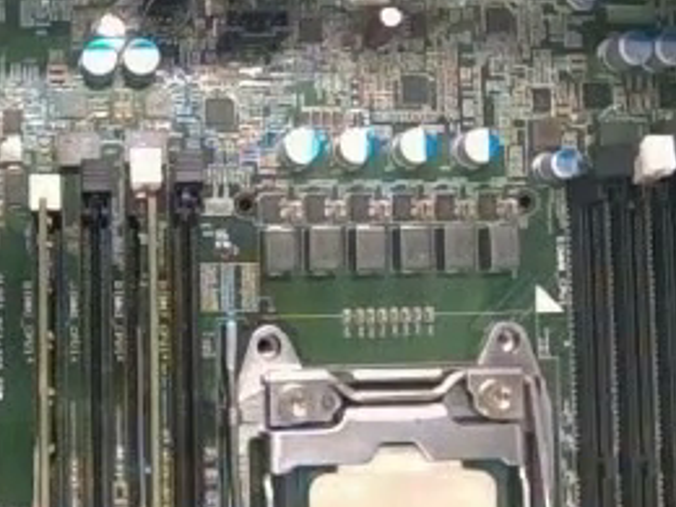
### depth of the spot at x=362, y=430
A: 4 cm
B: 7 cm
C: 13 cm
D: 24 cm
D

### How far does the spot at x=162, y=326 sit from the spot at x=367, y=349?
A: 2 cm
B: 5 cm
B

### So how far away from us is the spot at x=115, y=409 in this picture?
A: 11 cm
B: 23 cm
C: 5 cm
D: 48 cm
B

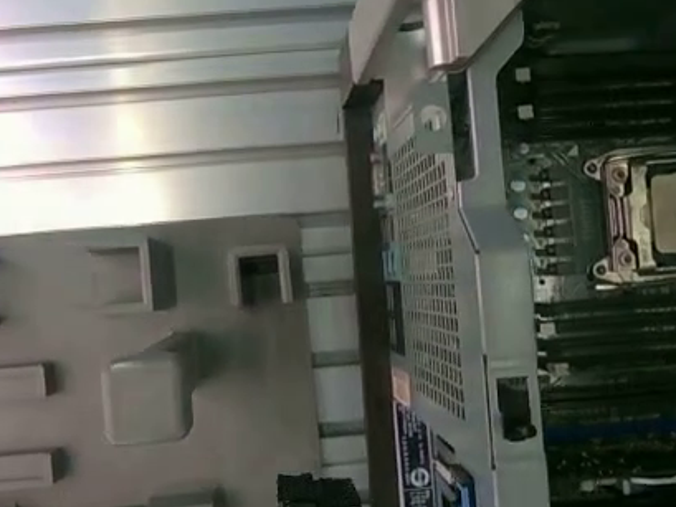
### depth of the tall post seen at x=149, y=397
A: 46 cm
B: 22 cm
B

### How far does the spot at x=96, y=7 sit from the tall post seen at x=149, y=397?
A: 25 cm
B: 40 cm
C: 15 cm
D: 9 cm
A

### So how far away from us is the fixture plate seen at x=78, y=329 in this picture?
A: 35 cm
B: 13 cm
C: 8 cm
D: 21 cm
A

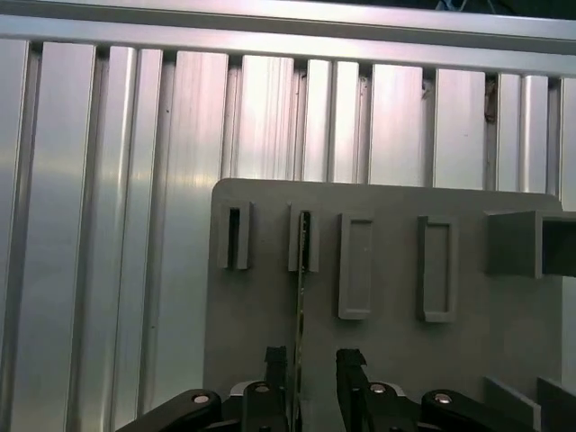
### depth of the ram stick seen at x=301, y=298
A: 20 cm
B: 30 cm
A

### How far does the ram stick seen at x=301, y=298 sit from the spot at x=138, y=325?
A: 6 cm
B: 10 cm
B

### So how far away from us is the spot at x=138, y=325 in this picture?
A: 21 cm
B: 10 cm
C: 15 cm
A

